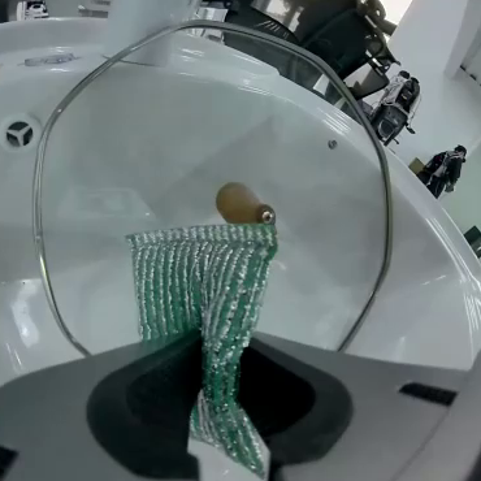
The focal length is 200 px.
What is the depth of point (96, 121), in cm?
11.0
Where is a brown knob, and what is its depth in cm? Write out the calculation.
Pixel: (242, 203)
Opposite edges: (216, 203), (265, 203)
Size in the image = 265 - 216 = 49 px
Physical size ≈ 4.3 cm
Distance = focal length · physical size / size in the image = 200 · 4.3 / 49 = 17.6 cm
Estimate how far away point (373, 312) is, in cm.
19.2
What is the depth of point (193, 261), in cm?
8.9
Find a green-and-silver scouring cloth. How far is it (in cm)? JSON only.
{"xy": [206, 278], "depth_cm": 8.6}
